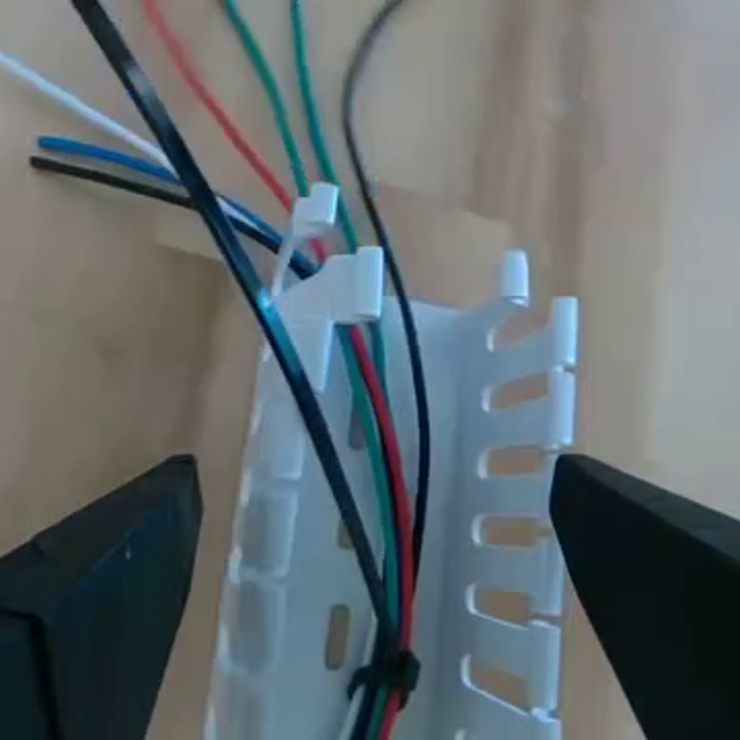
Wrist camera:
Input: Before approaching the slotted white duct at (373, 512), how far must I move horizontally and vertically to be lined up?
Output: 0.0 in to the left, 0.7 in down
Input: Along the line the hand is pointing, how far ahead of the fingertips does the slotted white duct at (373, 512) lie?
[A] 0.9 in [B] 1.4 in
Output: A
